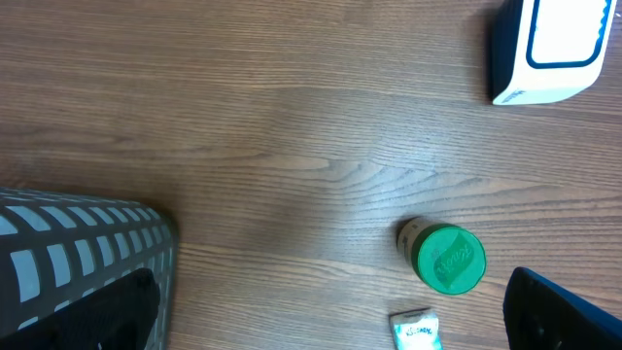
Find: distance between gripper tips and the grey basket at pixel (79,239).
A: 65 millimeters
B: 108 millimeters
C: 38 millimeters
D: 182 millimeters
D
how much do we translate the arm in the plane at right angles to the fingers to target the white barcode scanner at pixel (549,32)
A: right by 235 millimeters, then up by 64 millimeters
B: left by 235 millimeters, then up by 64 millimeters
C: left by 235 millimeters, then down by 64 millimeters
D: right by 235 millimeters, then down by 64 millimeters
A
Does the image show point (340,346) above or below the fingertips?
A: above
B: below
B
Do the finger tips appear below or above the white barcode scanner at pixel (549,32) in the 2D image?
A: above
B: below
B
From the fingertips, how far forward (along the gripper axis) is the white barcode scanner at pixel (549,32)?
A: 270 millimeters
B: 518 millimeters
A
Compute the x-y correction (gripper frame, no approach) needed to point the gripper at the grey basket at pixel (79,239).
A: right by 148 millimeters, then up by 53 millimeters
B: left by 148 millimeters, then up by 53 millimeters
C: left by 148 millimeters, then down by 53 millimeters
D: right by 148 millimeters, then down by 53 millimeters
C
